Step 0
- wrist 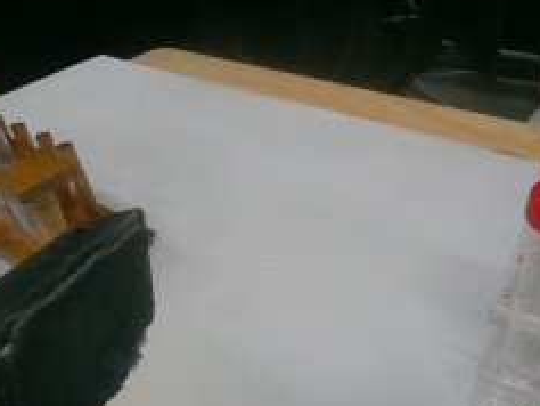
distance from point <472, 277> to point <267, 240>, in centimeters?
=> 14.0cm.
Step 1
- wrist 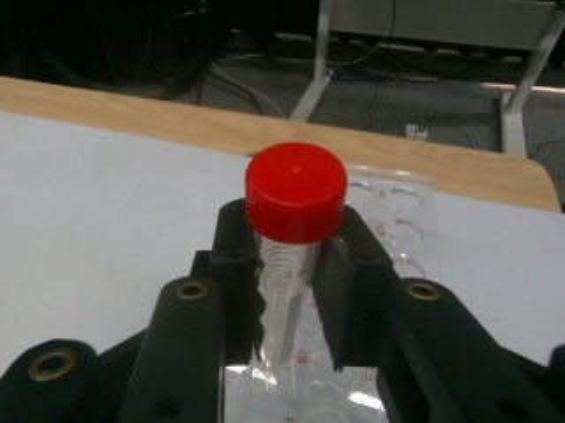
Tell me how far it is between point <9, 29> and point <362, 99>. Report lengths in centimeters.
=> 136.2cm.
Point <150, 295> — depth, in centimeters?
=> 23.9cm.
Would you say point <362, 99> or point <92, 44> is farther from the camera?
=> Point <362, 99>.
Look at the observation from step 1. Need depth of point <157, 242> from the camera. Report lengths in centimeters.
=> 27.0cm.
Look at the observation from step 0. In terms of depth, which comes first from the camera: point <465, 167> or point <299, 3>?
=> Point <465, 167>.
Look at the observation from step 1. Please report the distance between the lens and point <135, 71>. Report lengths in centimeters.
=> 145.6cm.
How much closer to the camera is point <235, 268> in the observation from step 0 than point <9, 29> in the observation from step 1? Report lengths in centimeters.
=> 93.5cm.
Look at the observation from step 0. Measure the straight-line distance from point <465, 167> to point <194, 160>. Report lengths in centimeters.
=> 23.4cm.
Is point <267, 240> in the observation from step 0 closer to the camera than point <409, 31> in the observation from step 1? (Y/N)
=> Y.
